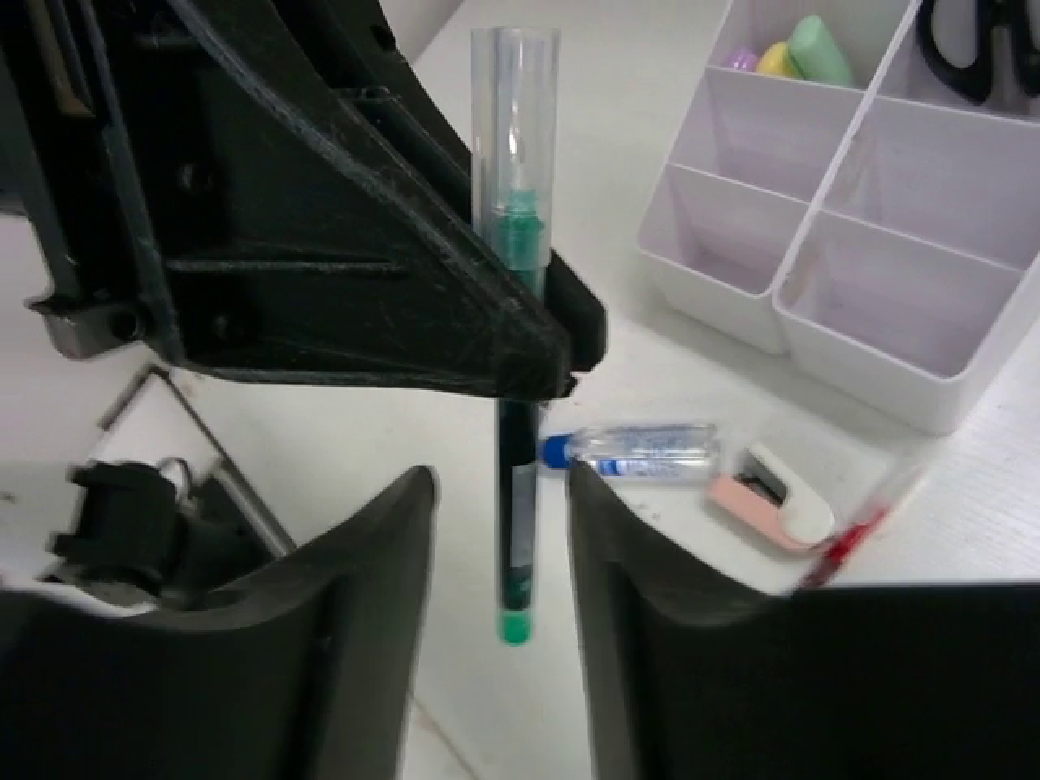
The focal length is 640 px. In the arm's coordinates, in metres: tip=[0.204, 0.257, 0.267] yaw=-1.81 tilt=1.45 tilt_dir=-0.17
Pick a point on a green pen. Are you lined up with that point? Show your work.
Green pen: at (519, 489)
Going straight down, the gripper lands at: (500, 477)
Gap right in the image ≈ 0.005 m
Gap up in the image ≈ -0.005 m
Image right, in the arm's axes = (cos(yaw), sin(yaw)) = (cos(-1.81), sin(-1.81)) = (-0.237, -0.972)
Image up, in the arm's axes = (-sin(yaw), cos(yaw)) = (0.972, -0.237)
Move = gap right * image right + gap up * image up = 0.005 * (-0.237, -0.972) + (-0.005) * (0.972, -0.237) = (-0.006, -0.004) m
New position = tip + move = (0.204, 0.257) + (-0.006, -0.004) = (0.198, 0.253) m
Distance to move = sqrt((-0.006)^2 + (-0.004)^2) = 0.007 m
Lined up (within 0.02 m)? 0.007 < 0.02, so yes
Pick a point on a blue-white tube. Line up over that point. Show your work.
Blue-white tube: at (644, 447)
Going straight down, the gripper lands at: (500, 477)
Gap right in the image ≈ -0.027 m (as if seen from straight overhead; perspective puts the point's pixel right of the landing spot)
Gap up in the image ≈ 0.108 m
Image right, in the arm's axes = (cos(yaw), sin(yaw)) = (cos(-1.81), sin(-1.81)) = (-0.237, -0.972)
Image up, in the arm's axes = (-sin(yaw), cos(yaw)) = (0.972, -0.237)
Move = gap right * image right + gap up * image up = -0.027 * (-0.237, -0.972) + 0.108 * (0.972, -0.237) = (0.111, 0.001) m
New position = tip + move = (0.204, 0.257) + (0.111, 0.001) = (0.315, 0.258) m
Distance to move = sqrt(0.111^2 + 0.001^2) = 0.111 m
Lined up before the move (within 0.02 m)? 0.111 >= 0.02, so no
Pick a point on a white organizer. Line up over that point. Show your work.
White organizer: at (845, 275)
Going straight down, the gripper lands at: (500, 477)
Gap right in the image ≈ 0.100 m
Gap up in the image ≈ 0.168 m
Image right, in the arm's axes = (cos(yaw), sin(yaw)) = (cos(-1.81), sin(-1.81)) = (-0.237, -0.972)
Image up, in the arm's axes = (-sin(yaw), cos(yaw)) = (0.972, -0.237)
Move = gap right * image right + gap up * image up = 0.100 * (-0.237, -0.972) + 0.168 * (0.972, -0.237) = (0.140, -0.137) m
New position = tip + move = (0.204, 0.257) + (0.140, -0.137) = (0.344, 0.120) m
Distance to move = sqrt(0.140^2 + (-0.137)^2) = 0.196 m
Lined up before the move (within 0.02 m)? 0.196 >= 0.02, so no
